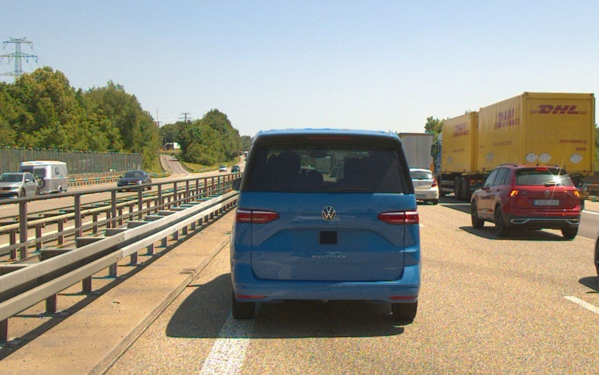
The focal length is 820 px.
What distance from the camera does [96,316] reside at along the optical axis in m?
8.10

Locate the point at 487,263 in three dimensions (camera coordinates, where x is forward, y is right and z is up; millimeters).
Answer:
(13355, 3069, -1173)

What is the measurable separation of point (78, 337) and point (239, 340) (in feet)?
4.57

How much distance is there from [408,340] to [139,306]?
2932 mm

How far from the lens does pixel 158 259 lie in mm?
12745

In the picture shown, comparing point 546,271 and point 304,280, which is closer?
point 304,280

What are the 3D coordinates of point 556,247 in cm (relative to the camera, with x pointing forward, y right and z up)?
(1619, 510, -113)

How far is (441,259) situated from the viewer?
13.8 metres

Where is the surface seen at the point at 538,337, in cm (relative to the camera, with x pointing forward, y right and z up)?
(745, 218, -130)

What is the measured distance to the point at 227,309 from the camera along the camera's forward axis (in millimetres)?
9026

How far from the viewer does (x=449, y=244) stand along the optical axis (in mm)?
16512

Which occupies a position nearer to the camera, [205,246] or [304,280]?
[304,280]

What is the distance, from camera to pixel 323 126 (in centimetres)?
809

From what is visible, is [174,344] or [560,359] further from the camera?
[174,344]

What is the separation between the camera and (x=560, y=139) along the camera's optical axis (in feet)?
93.1

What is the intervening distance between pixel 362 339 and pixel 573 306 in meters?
3.07

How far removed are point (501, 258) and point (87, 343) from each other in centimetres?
898

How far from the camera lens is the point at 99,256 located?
8.56 metres

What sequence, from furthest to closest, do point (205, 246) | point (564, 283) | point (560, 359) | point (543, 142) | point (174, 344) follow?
point (543, 142) → point (205, 246) → point (564, 283) → point (174, 344) → point (560, 359)

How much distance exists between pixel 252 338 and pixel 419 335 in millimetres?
1552

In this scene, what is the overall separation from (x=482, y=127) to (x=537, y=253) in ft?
67.2

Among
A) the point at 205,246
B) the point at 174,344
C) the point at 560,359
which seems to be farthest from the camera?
the point at 205,246

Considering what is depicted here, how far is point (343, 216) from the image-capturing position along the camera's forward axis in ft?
25.3
